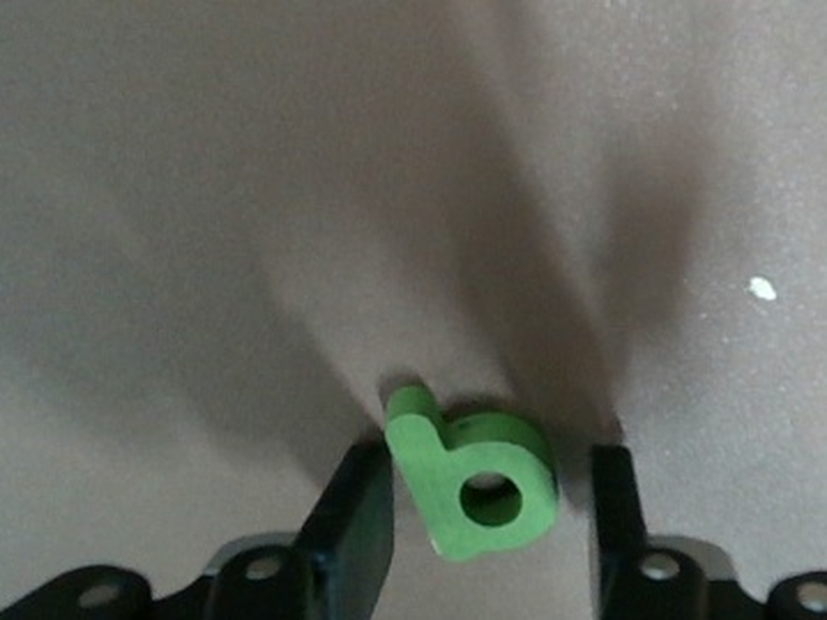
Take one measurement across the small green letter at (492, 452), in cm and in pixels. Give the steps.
Actual size ≈ 2.4 cm
Opposite edges: (410, 491), (540, 431)
Size in pixels = √((540 - 410)² + (491 - 431)²) = 143 px
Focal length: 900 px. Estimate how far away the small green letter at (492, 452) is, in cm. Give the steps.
Distance from the camera = focal length × actual size / size in pixels = 900 × 2.4 / 143 = 15.1 cm
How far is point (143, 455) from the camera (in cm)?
15.0
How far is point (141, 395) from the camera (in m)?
0.146
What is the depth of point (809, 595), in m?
0.110
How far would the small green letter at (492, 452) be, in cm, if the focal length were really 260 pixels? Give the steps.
Distance from the camera = focal length × actual size / size in pixels = 260 × 2.4 / 143 = 4.4 cm
